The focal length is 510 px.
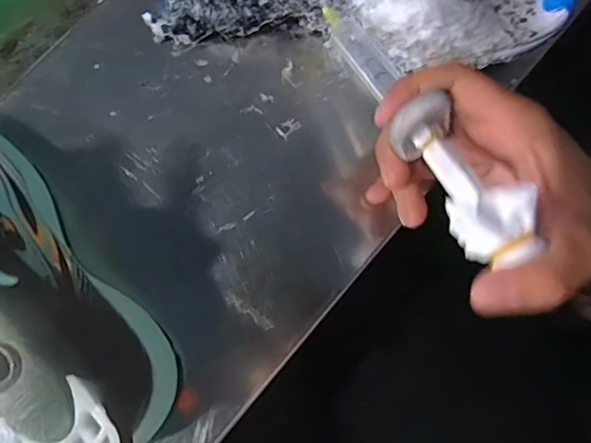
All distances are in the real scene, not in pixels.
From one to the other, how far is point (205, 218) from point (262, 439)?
26.1cm

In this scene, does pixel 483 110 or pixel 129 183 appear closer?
pixel 483 110

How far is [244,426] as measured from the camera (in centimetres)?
46.8

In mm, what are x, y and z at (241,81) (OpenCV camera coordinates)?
(-34, -88, 313)

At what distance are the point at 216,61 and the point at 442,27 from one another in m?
0.132

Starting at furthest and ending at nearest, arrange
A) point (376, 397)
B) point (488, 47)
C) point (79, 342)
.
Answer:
1. point (376, 397)
2. point (488, 47)
3. point (79, 342)

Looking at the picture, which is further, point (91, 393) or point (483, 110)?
point (483, 110)

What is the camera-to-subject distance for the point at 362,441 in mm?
465

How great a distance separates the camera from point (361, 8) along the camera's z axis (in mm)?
289

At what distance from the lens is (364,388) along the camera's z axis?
1.562ft

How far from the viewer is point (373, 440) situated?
18.31 inches

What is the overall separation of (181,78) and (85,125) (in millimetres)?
66

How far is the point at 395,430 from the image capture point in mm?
469

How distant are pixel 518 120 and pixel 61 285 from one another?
0.208 m

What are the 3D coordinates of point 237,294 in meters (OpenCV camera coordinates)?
(-0.034, 0.041, 0.293)

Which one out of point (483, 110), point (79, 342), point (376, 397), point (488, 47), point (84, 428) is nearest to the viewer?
point (84, 428)

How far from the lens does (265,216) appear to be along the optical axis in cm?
30.1

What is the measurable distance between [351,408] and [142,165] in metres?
0.299

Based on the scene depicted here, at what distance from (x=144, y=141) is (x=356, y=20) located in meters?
0.144

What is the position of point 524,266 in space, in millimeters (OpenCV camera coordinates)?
(85, 16, 205)

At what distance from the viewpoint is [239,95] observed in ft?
1.022

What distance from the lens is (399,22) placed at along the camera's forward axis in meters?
0.281

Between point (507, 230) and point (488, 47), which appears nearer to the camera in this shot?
point (507, 230)
